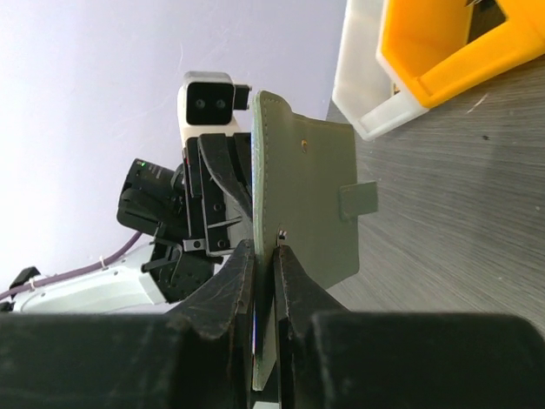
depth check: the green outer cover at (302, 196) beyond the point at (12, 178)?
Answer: nope
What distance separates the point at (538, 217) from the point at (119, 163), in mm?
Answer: 704 mm
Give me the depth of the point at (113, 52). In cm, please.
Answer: 70.4 cm
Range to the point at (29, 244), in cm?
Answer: 75.7 cm
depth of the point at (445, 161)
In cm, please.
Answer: 33.9 cm
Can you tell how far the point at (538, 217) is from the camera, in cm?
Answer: 23.6 cm
